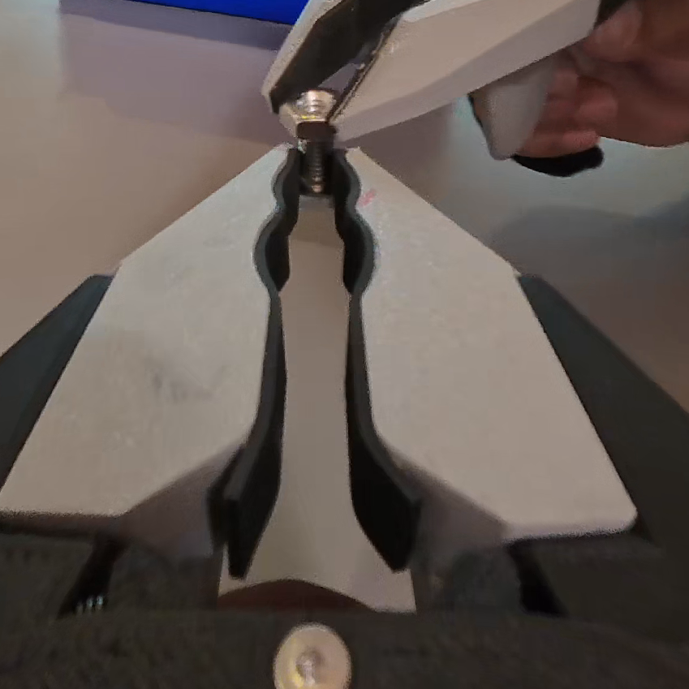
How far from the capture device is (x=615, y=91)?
221mm

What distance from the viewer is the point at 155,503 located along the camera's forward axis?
6.9 centimetres

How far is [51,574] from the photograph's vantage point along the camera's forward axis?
0.06 metres

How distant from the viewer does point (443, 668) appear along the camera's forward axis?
56mm

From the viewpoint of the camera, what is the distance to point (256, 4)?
1.265 ft

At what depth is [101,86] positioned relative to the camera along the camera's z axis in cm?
33.8
